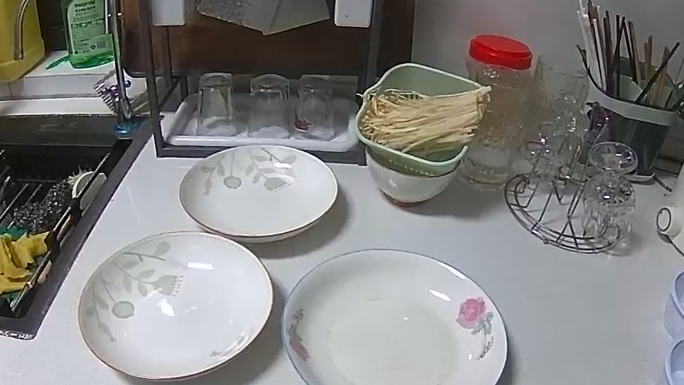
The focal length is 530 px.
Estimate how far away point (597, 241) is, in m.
0.638
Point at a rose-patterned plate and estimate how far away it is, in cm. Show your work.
Pixel: (398, 341)
Edges: (283, 338), (506, 338)
Span in pixels = 506 - 283 = 223 px
Actual span: about 20.0 cm
Depth = focal length * actual span / span in pixels = 530 * 20.0 / 223 = 47.5 cm
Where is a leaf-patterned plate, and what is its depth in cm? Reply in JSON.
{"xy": [177, 302], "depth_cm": 50.1}
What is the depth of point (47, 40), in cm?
83.8
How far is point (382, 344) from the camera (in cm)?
48.8
